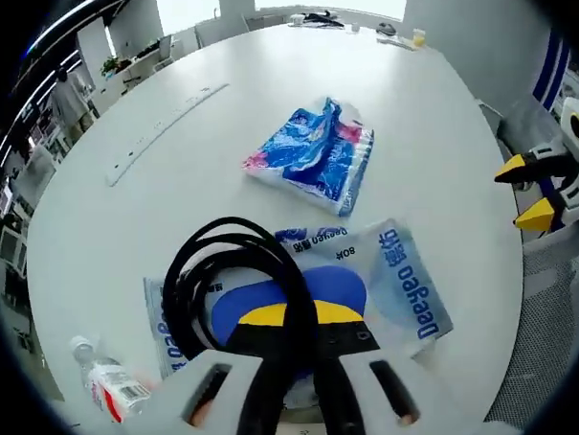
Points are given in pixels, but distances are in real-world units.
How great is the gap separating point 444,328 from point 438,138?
261 millimetres

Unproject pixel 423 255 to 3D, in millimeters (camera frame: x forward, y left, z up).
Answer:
(145, -116, -34)

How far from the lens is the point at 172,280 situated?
0.130 m

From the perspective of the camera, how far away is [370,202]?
0.572 feet

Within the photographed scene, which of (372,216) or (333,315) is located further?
(372,216)

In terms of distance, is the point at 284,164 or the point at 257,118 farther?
the point at 257,118

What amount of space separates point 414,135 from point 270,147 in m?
0.198

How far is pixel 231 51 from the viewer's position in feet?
1.678

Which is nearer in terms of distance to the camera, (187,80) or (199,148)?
(199,148)

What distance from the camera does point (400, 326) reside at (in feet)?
0.365

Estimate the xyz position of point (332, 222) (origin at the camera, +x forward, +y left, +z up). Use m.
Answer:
(0.167, -0.036, -0.004)

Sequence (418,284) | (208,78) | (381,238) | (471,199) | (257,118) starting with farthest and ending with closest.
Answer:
(208,78) → (257,118) → (471,199) → (381,238) → (418,284)

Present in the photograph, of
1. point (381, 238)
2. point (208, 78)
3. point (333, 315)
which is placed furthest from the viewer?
point (208, 78)

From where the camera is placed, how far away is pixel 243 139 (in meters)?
0.228

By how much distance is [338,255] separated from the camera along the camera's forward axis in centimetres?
14.4

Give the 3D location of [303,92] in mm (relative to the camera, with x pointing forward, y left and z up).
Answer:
(284, -21, 204)

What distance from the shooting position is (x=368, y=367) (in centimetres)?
5.1

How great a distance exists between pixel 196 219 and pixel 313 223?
0.108m

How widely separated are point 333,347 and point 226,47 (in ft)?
3.072

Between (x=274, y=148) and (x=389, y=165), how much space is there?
125 mm

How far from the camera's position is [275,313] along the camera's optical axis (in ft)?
0.314

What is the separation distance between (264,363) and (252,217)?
129 mm

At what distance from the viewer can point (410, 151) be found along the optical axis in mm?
206
